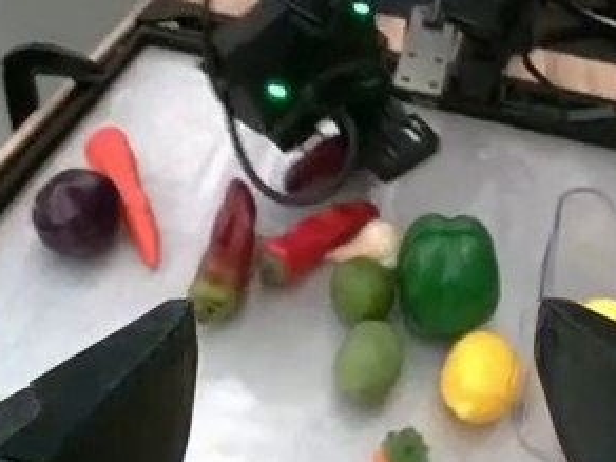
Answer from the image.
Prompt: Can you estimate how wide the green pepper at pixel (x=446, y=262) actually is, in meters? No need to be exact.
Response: 0.07 m

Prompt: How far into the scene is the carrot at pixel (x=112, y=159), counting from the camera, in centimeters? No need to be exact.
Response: 57 cm

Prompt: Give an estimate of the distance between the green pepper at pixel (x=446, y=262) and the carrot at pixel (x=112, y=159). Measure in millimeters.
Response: 290 mm

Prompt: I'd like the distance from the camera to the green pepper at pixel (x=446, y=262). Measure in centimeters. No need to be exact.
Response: 47 cm

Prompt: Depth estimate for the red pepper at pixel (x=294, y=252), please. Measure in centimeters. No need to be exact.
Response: 52 cm

